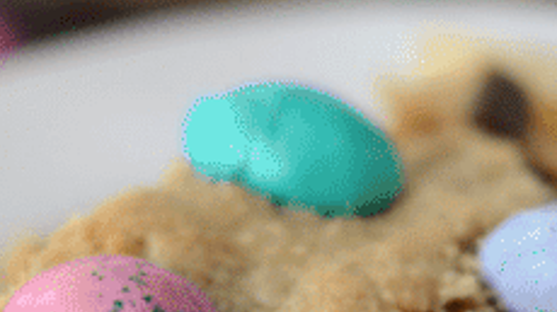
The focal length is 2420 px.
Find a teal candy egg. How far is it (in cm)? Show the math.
Location: (294, 148)
Endpoints: (187, 119), (403, 180)
Apparent size = √((403 - 187)² + (180 - 119)²) = 224 px
Real size ≈ 2.2 cm
Distance = focal length × real size / apparent size = 2420 × 2.2 / 224 = 23.8 cm
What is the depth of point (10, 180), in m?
0.269
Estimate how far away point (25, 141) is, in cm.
27.3
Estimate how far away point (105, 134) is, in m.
0.275
